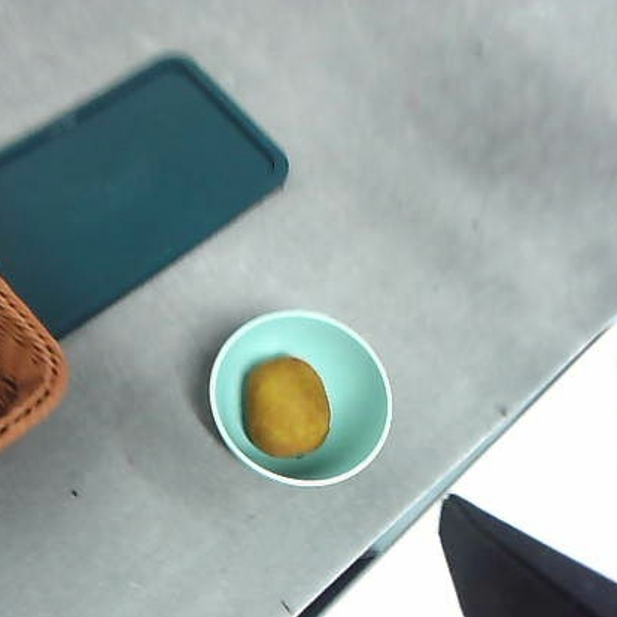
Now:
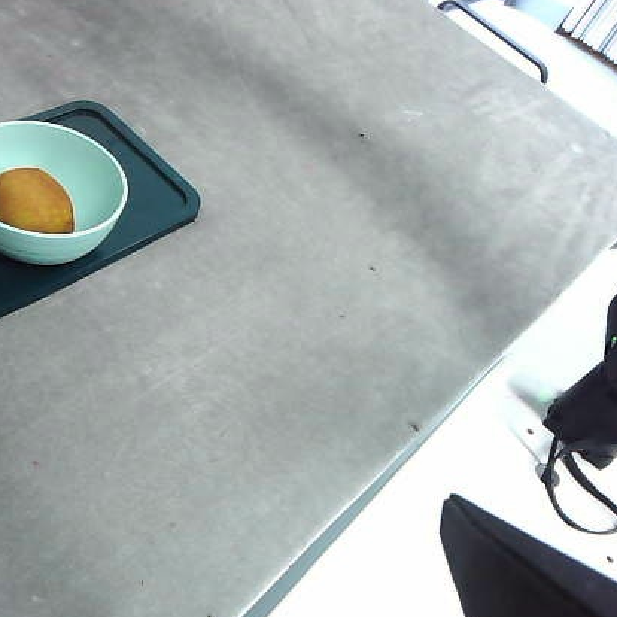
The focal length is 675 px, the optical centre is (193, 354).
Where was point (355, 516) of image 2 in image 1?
[429, 505]
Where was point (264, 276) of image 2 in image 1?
[354, 247]
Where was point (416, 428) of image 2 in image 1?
[503, 412]
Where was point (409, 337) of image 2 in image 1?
[508, 307]
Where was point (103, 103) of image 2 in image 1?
[189, 51]
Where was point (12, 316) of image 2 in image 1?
[105, 314]
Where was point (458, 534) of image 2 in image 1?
on the gripper
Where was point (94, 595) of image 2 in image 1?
[182, 582]
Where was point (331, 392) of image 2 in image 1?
[415, 376]
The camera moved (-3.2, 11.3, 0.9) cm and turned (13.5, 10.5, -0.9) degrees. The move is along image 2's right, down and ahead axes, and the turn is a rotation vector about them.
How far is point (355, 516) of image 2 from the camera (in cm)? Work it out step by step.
Same point in image 1: (429, 505)
Lens distortion: small
With the camera's turn undone = (429, 505) rotated by (-13.5, -10.5, 0.9) degrees = (307, 676)
Shift in y = 676 - 516 = 160 px
Pixels from centre = 676 - 354 = 322 px
Depth = (focal length * move down - pixels from centre * move ahead) / shift = (675 * 11.3 - 322 * 0.9) / 160 = (7627.5 - 289.8) / 160 = 7337.7 / 160 = 45.9 cm
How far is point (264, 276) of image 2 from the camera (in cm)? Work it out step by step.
Same point in image 1: (354, 247)
Lens distortion: small
With the camera's turn undone = (354, 247) rotated by (-13.5, -10.5, 0.9) degrees = (226, 410)
Shift in y = 410 - 276 = 134 px
Pixels from centre = 410 - 354 = 56 px
Depth = (focal length * move down - pixels from centre * move ahead) / shift = (675 * 11.3 - 56 * 0.9) / 134 = (7627.5 - 50.4) / 134 = 7577.1 / 134 = 56.5 cm
